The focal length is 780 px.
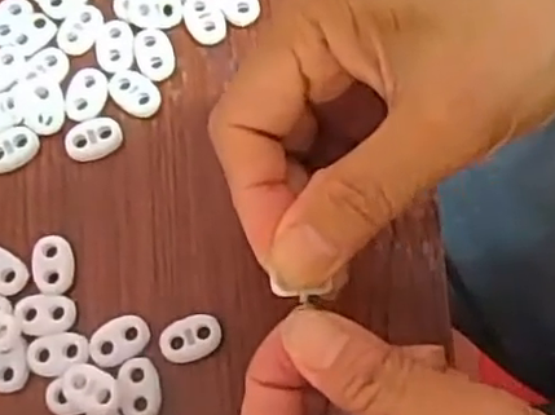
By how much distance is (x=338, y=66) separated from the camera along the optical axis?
213mm

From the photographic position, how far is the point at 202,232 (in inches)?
11.87

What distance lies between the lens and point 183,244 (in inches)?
11.77

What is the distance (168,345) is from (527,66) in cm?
15.8

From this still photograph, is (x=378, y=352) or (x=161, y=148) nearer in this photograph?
(x=378, y=352)

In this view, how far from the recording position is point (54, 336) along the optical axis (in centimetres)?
28.4

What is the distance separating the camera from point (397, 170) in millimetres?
200

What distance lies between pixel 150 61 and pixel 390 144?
147 mm

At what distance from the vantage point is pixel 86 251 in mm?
296

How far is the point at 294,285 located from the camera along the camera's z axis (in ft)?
0.69

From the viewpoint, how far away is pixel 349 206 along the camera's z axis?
203 mm

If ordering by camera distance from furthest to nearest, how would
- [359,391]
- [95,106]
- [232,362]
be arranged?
[95,106]
[232,362]
[359,391]

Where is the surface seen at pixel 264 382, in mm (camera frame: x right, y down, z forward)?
(-4, 49, 216)

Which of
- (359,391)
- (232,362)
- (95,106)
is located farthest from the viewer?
(95,106)

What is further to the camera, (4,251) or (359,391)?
(4,251)

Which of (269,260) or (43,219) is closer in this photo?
(269,260)

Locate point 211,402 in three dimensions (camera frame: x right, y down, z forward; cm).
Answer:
(-2.4, 7.0, 27.5)

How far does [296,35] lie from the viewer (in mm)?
210

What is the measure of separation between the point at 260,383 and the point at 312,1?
10.5 centimetres

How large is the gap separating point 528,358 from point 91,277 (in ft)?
0.96

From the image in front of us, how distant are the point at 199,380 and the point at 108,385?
0.03 meters

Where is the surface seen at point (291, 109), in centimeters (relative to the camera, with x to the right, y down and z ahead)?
(0.4, -2.7, 21.5)

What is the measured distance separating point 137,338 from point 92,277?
0.098ft
